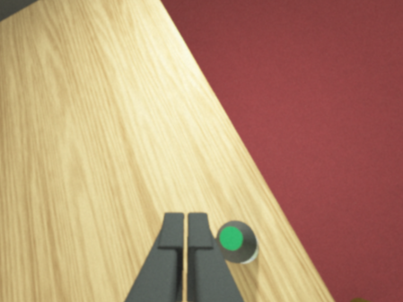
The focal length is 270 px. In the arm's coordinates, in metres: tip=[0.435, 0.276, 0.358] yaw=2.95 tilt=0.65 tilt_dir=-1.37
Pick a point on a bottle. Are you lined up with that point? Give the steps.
Bottle: pixel (235, 241)
Going straight down, the gripper lands at: (244, 254)
Error right in the picture ≈ -0.007 m
Error up in the picture ≈ 0.015 m
Picture right, in the arm's axes = (cos(yaw), sin(yaw)) = (cos(2.95), sin(2.95)) = (-0.982, 0.190)
Picture up, in the arm's axes = (-sin(yaw), cos(yaw)) = (-0.190, -0.982)
Move = error right × picture right + error up × picture up = -0.007 × (-0.982, 0.190) + 0.015 × (-0.190, -0.982) = (0.004, -0.016) m
New position = tip + move = (0.435, 0.276) + (0.004, -0.016) = (0.439, 0.260) m
Length of the move = √(0.004² + (-0.016)²) = 0.016 m
Lined up (within 0.02 m)? 0.016 < 0.02, so yes
